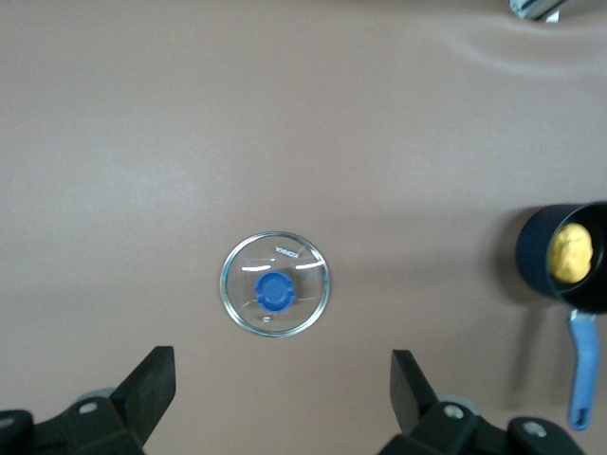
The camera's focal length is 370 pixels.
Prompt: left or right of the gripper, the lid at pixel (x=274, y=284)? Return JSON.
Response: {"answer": "left"}

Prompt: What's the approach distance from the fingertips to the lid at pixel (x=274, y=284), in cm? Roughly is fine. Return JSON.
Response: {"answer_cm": 37}

